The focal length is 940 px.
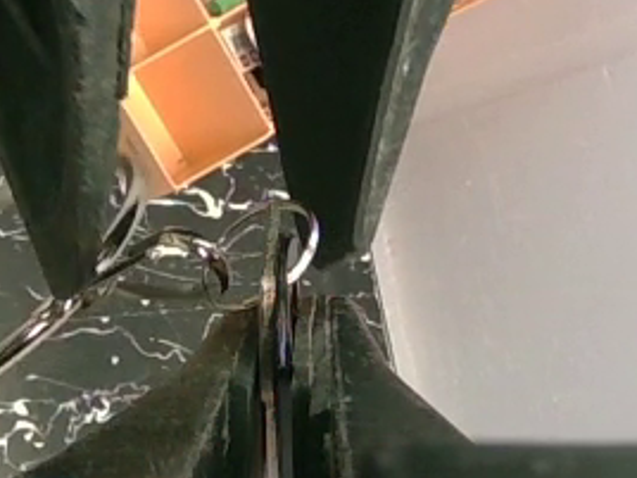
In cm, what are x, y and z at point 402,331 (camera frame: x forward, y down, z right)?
(84.2, 8.3, 7.6)

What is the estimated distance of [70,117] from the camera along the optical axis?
0.426 ft

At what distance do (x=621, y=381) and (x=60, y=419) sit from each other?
1.395 ft

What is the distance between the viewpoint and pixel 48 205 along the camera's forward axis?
0.459ft

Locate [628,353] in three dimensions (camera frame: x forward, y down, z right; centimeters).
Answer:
(72.7, 8.9, 24.2)

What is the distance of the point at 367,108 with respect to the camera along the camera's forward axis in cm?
16.2

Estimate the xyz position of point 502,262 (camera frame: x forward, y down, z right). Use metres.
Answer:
(0.790, 0.020, 0.156)

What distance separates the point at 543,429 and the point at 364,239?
64.6cm

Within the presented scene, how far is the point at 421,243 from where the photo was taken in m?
0.838

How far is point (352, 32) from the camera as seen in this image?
0.163m

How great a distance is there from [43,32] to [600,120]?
665 millimetres

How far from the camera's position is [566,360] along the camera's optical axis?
0.758 meters

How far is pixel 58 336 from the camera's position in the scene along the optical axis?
57.9 cm

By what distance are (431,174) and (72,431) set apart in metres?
0.400

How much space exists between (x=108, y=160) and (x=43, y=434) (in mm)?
460

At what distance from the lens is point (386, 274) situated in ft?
2.772

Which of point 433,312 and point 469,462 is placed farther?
point 433,312

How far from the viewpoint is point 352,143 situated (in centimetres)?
16.6

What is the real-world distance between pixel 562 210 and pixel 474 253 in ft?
0.288
